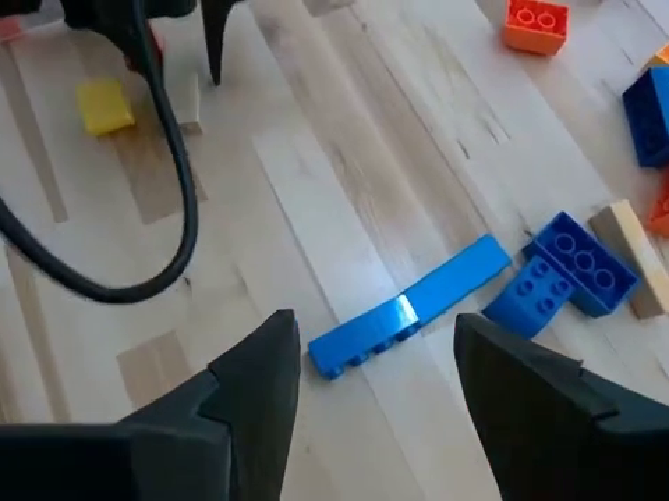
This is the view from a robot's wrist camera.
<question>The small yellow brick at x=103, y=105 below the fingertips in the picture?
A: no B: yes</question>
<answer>A</answer>
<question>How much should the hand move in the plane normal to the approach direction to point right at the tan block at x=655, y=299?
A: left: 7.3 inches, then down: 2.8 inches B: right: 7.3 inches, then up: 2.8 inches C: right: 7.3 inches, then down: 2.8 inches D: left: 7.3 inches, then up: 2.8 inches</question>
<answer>C</answer>
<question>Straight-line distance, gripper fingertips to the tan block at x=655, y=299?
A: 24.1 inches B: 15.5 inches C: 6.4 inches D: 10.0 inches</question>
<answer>D</answer>
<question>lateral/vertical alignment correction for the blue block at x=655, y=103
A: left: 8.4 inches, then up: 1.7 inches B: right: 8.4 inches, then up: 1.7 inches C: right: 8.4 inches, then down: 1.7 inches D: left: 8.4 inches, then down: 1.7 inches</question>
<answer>B</answer>
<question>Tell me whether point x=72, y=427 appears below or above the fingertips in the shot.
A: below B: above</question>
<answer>A</answer>
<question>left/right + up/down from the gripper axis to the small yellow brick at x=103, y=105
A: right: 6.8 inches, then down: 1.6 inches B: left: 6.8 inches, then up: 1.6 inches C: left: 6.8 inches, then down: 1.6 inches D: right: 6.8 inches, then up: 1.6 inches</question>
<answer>B</answer>
